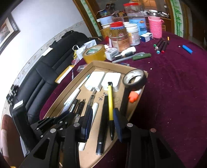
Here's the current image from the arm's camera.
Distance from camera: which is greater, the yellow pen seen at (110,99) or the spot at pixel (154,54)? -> Between the yellow pen seen at (110,99) and the spot at pixel (154,54), the object deeper in the scene is the spot at pixel (154,54).
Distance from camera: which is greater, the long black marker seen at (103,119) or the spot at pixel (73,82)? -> Between the long black marker seen at (103,119) and the spot at pixel (73,82), the object deeper in the scene is the spot at pixel (73,82).
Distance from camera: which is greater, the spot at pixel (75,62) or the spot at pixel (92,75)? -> Between the spot at pixel (75,62) and the spot at pixel (92,75), the object deeper in the scene is the spot at pixel (75,62).
